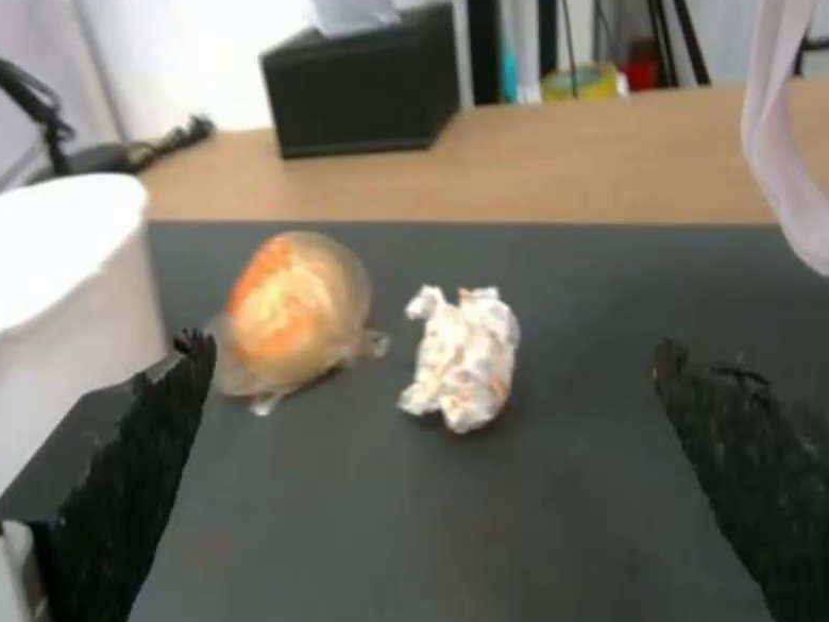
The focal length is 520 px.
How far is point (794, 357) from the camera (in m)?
0.255
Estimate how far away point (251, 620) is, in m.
0.213
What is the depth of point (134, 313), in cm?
28.1
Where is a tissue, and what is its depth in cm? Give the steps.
Pixel: (472, 338)
Endpoints: (418, 356), (513, 363)
Size in the image = √((513 - 418)² + (363 - 356)²) = 95 px
True size ≈ 4.8 cm
Depth = focal length × true size / size in the image = 520 × 4.8 / 95 = 26.3 cm
